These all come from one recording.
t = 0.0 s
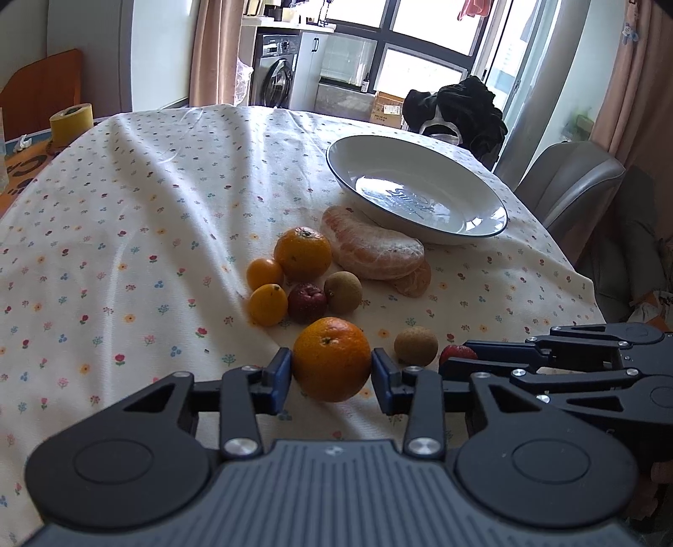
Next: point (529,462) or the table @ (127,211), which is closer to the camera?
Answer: Point (529,462)
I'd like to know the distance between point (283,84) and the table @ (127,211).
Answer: 1.905 meters
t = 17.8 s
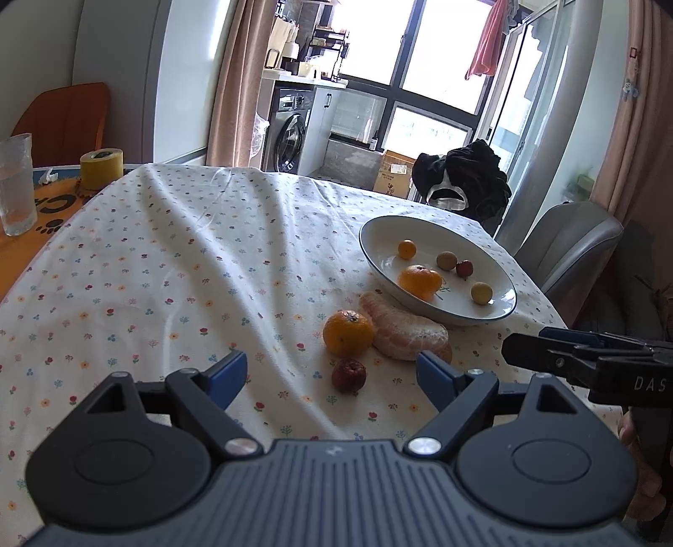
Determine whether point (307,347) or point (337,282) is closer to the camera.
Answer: Point (307,347)
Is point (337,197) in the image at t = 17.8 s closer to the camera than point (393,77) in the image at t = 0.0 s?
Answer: Yes
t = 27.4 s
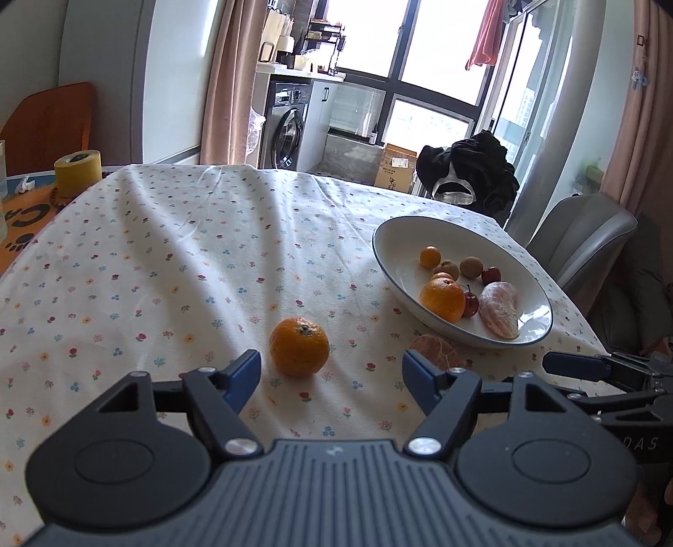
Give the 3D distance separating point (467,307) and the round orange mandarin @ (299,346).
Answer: 0.171 meters
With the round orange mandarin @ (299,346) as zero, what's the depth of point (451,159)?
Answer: 0.966 meters
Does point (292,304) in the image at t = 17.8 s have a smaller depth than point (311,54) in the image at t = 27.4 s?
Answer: Yes
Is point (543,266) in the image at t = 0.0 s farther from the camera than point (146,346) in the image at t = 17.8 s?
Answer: Yes
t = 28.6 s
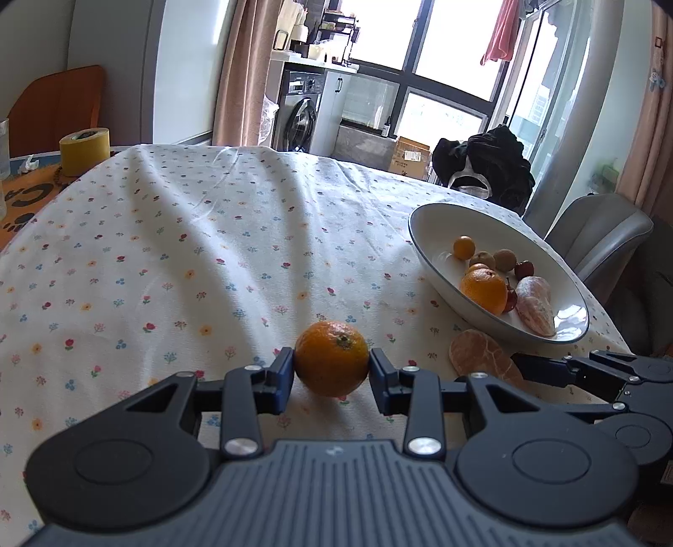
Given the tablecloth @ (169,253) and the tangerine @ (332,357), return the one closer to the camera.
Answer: The tangerine
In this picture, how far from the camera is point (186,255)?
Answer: 0.215 meters
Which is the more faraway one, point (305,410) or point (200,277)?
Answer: Point (200,277)
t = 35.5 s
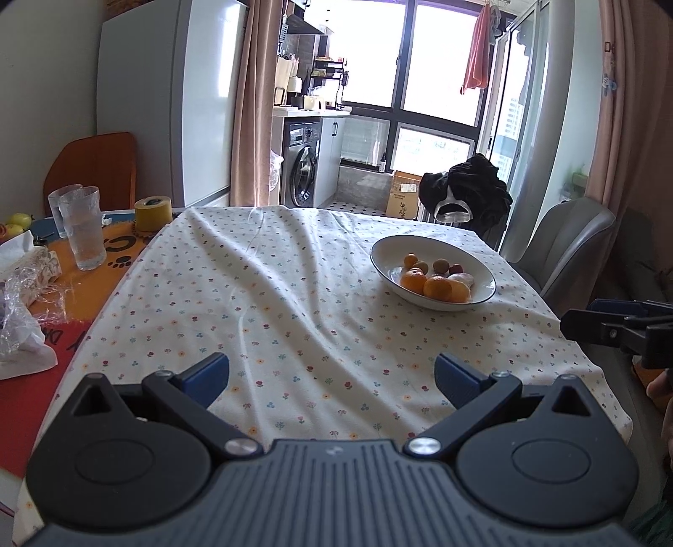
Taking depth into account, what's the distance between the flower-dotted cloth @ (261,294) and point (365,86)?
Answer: 2.918 meters
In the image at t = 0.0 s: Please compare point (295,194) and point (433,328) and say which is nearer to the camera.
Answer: Point (433,328)
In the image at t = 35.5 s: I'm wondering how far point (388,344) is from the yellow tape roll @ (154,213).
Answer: 0.497 meters
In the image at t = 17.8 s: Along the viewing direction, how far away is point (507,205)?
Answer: 1.266 meters
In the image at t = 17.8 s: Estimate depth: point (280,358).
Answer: 0.230 meters
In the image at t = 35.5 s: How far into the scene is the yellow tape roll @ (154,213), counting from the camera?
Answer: 0.532 meters
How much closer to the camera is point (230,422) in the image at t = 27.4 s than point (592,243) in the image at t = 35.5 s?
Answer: 0.732 meters
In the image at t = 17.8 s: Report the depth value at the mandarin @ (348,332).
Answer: 0.237 meters
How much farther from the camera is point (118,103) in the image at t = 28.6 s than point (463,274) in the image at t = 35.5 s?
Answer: 0.187 meters
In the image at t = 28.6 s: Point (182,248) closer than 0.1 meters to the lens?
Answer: No
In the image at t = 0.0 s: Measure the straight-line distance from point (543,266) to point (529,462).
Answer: 0.340 meters
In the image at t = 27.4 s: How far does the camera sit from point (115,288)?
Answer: 0.217 meters
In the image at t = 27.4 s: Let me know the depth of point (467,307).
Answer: 0.273 meters
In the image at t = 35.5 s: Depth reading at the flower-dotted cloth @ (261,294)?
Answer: 0.405 meters
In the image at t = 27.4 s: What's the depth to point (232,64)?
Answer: 0.920 meters
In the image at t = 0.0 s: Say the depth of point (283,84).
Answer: 1.709 meters
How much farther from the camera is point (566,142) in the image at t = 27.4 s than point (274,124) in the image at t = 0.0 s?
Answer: 0.477 meters
